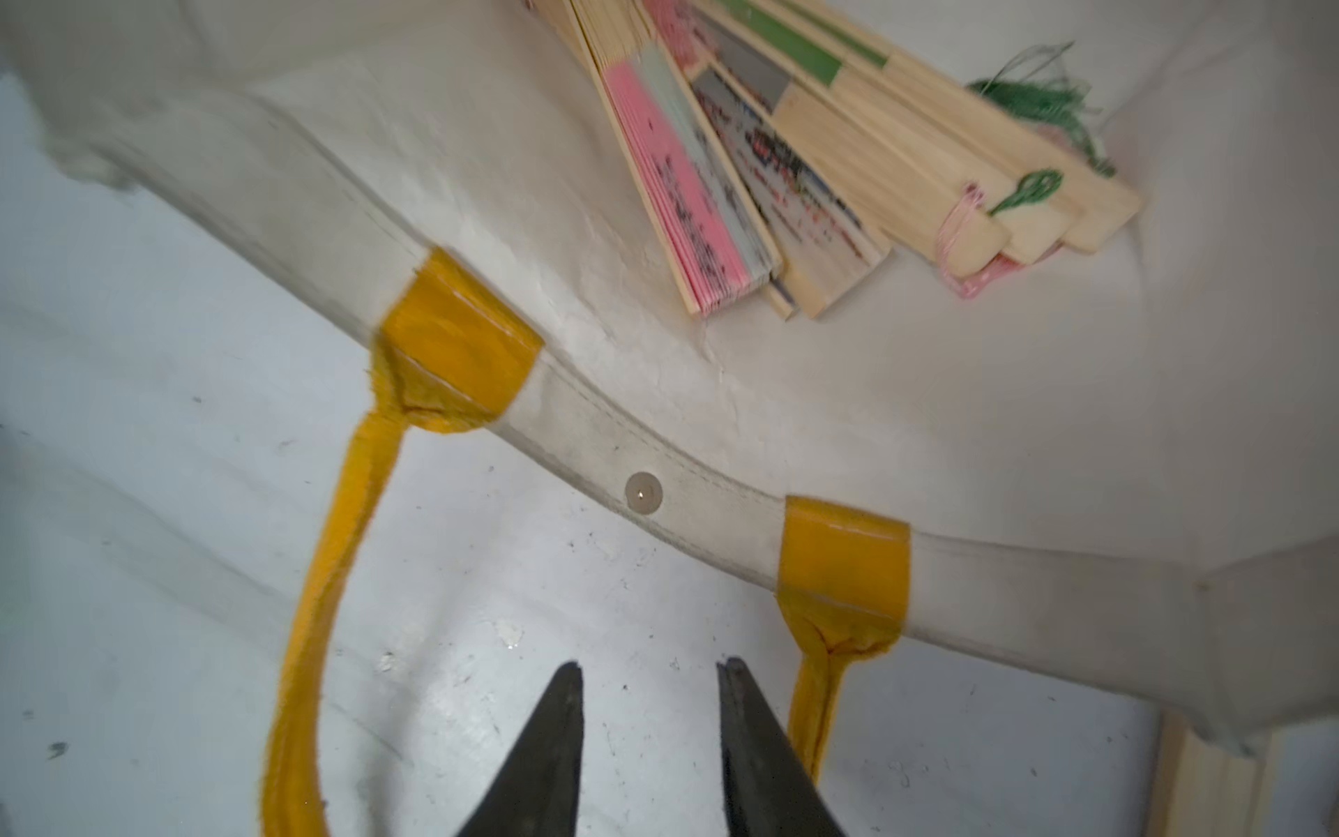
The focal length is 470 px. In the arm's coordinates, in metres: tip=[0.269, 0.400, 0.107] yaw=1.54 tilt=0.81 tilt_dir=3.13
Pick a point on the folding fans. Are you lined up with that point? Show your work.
Folding fans: pixel (835, 167)
Where the gripper would land, going straight down: (659, 646)
Error right in the picture ≈ 0.069 m
Error up in the picture ≈ 0.167 m
Picture right, in the arm's axes = (cos(yaw), sin(yaw)) = (cos(1.54), sin(1.54)) = (0.031, 1.000)
Picture up, in the arm's axes = (-sin(yaw), cos(yaw)) = (-1.000, 0.031)
Move = error right * picture right + error up * picture up = 0.069 * (0.031, 1.000) + 0.167 * (-1.000, 0.031) = (-0.165, 0.074) m
Target = tip + move = (0.269, 0.400) + (-0.165, 0.074) = (0.104, 0.474) m
Length of the move = sqrt((-0.165)^2 + 0.074^2) = 0.181 m
Lined up (within 0.02 m)? 0.181 >= 0.02, so no
